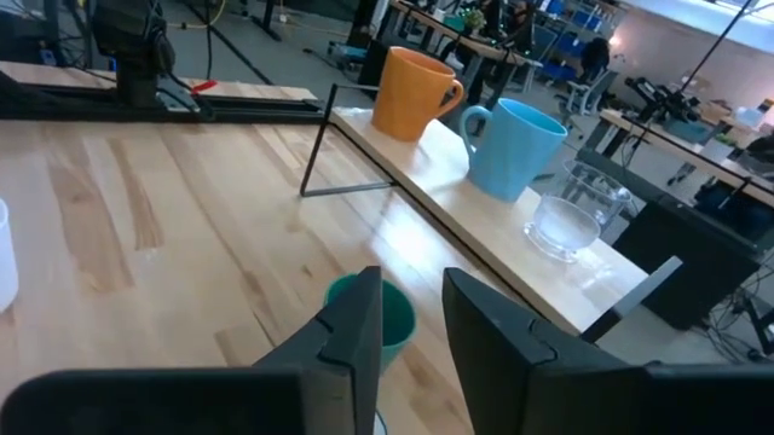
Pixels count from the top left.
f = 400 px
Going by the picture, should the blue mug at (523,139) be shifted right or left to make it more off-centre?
Right.

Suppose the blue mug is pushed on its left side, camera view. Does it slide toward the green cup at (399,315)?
No.

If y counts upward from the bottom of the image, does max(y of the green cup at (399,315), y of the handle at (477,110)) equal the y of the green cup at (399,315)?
No.

